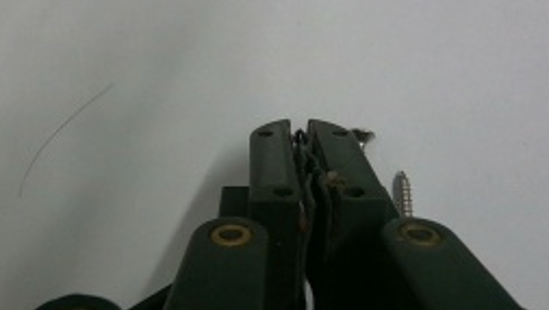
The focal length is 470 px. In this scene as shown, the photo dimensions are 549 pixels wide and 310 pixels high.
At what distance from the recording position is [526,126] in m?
0.12

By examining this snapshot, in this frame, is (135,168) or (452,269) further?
(135,168)

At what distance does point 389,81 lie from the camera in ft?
0.41

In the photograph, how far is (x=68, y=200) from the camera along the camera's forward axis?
0.349ft

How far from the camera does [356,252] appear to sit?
7.5 centimetres

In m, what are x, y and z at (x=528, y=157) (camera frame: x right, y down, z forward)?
(0.064, 0.000, 0.122)

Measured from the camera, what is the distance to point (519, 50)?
0.437ft

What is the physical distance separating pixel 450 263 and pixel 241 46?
0.08 metres

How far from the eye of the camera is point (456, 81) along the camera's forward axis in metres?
0.13

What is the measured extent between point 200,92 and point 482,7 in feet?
0.28

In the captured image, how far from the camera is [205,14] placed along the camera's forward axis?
127 mm

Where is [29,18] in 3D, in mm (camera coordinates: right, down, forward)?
(-65, -36, 122)

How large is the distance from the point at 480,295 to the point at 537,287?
0.213 feet

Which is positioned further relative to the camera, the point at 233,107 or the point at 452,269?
the point at 233,107

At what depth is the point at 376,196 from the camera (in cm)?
7.5

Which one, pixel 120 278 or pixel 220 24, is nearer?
pixel 120 278

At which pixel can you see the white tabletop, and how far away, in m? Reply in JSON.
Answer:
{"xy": [64, 16], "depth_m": 0.123}

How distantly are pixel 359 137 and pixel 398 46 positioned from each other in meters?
0.03
